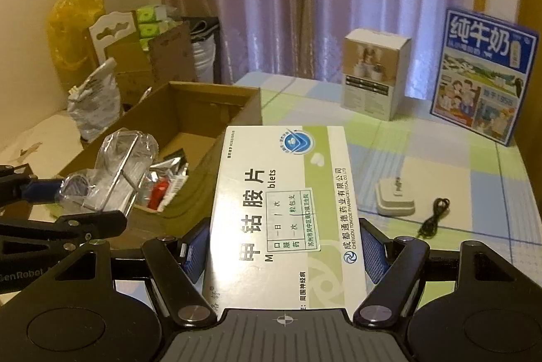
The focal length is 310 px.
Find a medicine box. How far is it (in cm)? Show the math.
Pixel: (285, 202)
Edges: (212, 219), (358, 221)
Size in pixels = sqrt((358 - 212)^2 + (221 - 219)^2) = 146 px
Physical size ≈ 6.3 cm
Depth = focal length * physical size / size in pixels = 310 * 6.3 / 146 = 13.4 cm
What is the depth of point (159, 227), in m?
0.329
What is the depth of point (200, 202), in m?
0.401
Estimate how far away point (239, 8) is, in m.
1.688
